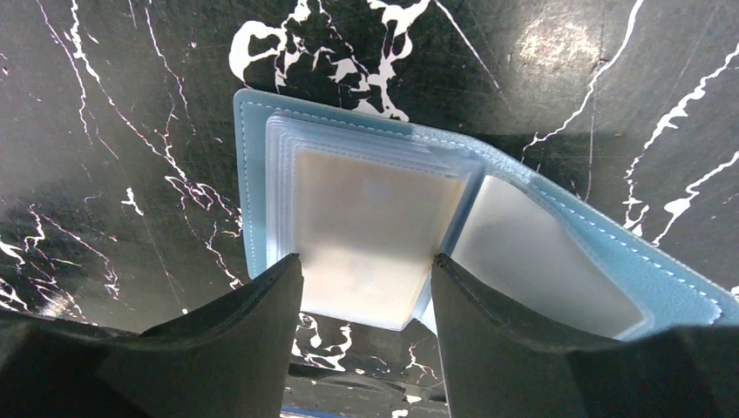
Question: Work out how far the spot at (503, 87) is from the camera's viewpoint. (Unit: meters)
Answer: 0.110 m.

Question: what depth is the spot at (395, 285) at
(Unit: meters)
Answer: 0.158 m.

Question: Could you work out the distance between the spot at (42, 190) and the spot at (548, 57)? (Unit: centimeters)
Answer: 21.1 cm.

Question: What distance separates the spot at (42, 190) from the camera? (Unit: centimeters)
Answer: 16.9 cm.

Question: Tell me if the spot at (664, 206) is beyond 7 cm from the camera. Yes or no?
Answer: Yes.

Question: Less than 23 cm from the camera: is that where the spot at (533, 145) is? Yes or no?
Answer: Yes.

